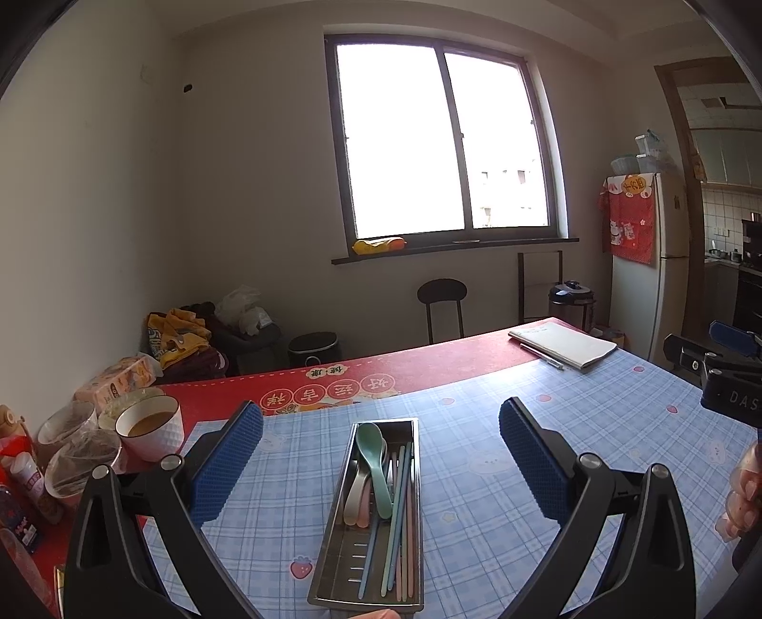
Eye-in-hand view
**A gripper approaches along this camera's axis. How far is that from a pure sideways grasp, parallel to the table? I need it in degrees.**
15 degrees

